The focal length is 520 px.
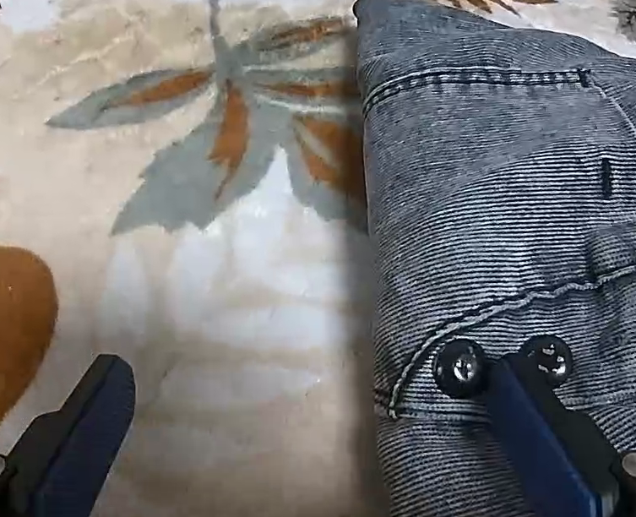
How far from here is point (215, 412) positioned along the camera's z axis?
14.0 centimetres

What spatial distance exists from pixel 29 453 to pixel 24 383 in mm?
73

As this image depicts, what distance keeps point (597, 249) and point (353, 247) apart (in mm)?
79

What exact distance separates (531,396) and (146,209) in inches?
5.36

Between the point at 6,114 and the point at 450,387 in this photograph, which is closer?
the point at 450,387

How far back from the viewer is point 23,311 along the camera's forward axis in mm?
148

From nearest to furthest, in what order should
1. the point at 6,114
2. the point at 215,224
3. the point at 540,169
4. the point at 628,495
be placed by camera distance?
the point at 628,495 < the point at 540,169 < the point at 215,224 < the point at 6,114

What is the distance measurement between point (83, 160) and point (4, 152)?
39 mm

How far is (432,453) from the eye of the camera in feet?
0.383

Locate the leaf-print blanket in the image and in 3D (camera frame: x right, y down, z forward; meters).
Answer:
[159,166], at (-0.059, -0.034, 0.184)

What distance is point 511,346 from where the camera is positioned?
12.3cm

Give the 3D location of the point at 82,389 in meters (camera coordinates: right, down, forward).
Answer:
(-0.048, 0.027, 0.096)

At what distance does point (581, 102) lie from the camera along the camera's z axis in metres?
0.151

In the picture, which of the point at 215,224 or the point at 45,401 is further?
the point at 215,224

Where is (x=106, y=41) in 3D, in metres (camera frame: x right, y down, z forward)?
(-0.104, -0.105, 0.223)

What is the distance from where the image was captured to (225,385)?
0.474 ft

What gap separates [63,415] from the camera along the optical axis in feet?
0.284

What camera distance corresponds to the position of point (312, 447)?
13.7cm
